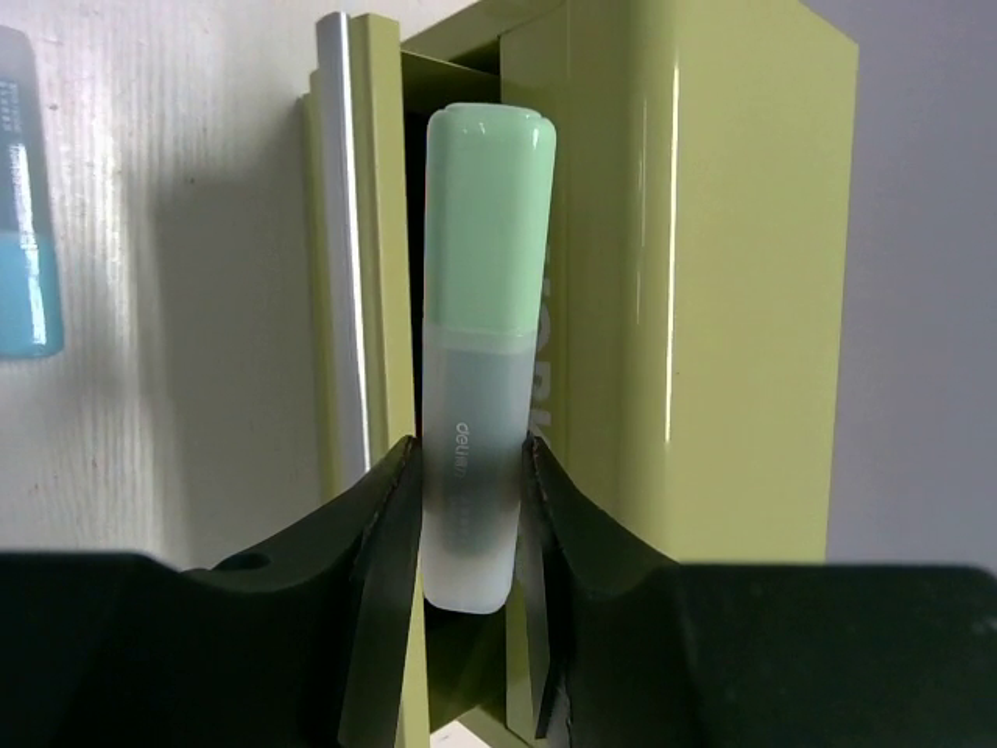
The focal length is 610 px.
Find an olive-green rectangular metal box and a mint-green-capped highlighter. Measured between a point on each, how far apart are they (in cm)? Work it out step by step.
Olive-green rectangular metal box: pixel (732, 281), depth ≈ 18.9 cm
Mint-green-capped highlighter: pixel (486, 312), depth ≈ 12.1 cm
Difference in the image plane ≈ 7.7 cm
Depth difference = 18.9 - 12.1 = 6.8 cm
Total distance = sqrt(difference in the image plane^2 + depth difference^2) = sqrt(7.7^2 + 6.8^2) = 10.3 cm
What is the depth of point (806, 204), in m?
0.22
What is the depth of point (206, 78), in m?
0.27
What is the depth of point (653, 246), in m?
0.17
